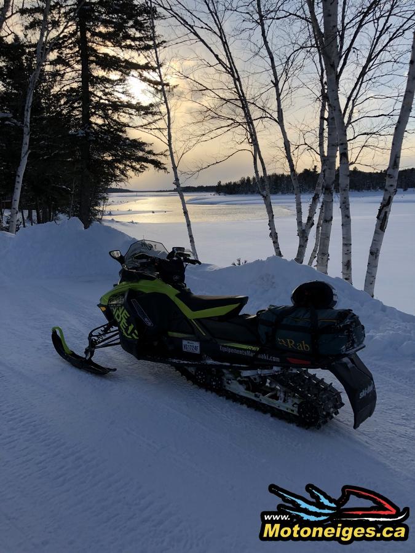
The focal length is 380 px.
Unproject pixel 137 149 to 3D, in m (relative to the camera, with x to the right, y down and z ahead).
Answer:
(-2.50, -4.55, 13.45)

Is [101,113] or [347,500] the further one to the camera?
[101,113]

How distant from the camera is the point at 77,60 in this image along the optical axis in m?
12.9

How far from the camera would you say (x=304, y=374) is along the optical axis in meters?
2.84

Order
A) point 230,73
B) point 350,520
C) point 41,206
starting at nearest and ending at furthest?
1. point 350,520
2. point 230,73
3. point 41,206

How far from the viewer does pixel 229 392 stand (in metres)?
3.15

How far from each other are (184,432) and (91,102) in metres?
13.3

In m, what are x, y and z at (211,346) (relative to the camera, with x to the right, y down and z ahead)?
(0.03, 0.58, 3.13)

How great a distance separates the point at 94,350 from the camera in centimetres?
376

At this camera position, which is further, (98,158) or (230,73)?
(98,158)

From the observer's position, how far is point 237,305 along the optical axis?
309 cm

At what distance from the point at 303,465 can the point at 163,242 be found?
56.4 feet

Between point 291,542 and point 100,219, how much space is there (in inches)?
1427

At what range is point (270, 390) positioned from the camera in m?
2.99

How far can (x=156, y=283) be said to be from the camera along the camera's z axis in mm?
3471

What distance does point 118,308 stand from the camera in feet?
12.1

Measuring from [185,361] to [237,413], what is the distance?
2.06 feet

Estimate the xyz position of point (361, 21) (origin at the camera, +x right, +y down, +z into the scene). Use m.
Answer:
(2.35, -3.90, 5.76)

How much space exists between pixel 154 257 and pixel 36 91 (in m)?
12.7

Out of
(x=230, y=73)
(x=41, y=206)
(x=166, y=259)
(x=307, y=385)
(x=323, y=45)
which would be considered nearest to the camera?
(x=307, y=385)

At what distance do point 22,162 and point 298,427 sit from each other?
11.6 meters

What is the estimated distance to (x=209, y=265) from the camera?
25.7 feet

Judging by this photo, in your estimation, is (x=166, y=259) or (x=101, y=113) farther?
(x=101, y=113)
